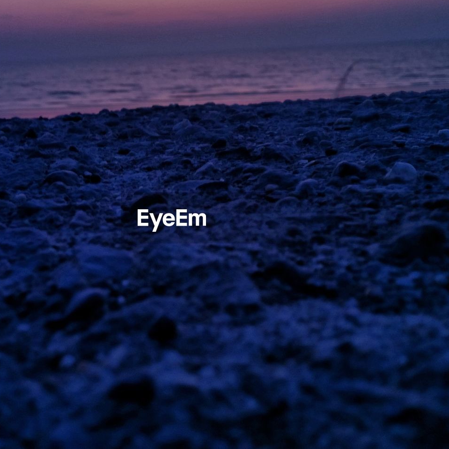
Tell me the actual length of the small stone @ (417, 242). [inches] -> close to 1.7 inches
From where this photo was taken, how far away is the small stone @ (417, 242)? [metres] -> The depth is 0.371 metres.
